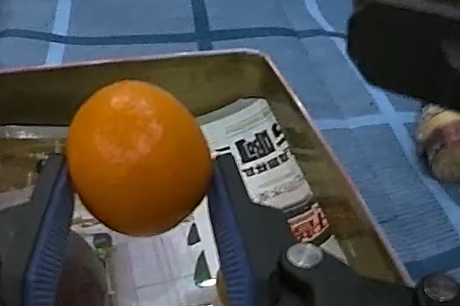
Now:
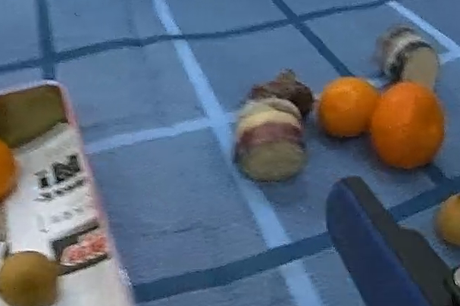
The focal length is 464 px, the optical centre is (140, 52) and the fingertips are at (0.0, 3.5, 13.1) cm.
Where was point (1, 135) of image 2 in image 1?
[182, 100]
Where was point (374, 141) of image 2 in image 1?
out of view
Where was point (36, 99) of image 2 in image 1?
[222, 68]
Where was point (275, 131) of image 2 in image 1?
out of view
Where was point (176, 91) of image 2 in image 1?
[344, 85]
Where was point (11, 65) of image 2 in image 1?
[160, 36]
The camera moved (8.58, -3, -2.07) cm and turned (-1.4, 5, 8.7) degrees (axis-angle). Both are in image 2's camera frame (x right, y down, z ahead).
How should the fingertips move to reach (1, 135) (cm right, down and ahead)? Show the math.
Same point in image 1: (182, 100)
Lens distortion: small
Without the rotation = (182, 100) rotated by (1.4, -5, -8.7) degrees = (147, 85)
Shift in x = 147 − 1 = 146 px
Pixels from centre = 147 − 140 = 7 px
Depth = (focal length × move right − pixels from centre × move ahead) ÷ shift = (464 × 8.58 − 7 × (-2.07)) ÷ 146 = (3981.12 − (-14.49)) ÷ 146 = 3995.61 ÷ 146 = 27.4 cm
Right of the camera ≈ -8.6 cm
Down from the camera ≈ 5.1 cm
From the fingertips = (right, down, depth) − fingertips = (-8.6, 5.1, 27.4) − (0.0, 3.5, 13.1) = (-8.6, 1.6, 14.3) cm
Between the fingers? no
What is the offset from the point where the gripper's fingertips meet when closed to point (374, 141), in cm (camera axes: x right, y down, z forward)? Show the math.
Same point in image 1: out of view, so can't triangulate
Depth ≈ 22.8 cm
Right of the camera ≈ 12.8 cm
Down from the camera ≈ 4.9 cm
From the fingertips = (right, down, depth) − fingertips = (12.8, 4.9, 22.8) − (0.0, 3.5, 13.1) = (12.8, 1.4, 9.7) cm
Between the fingers? no
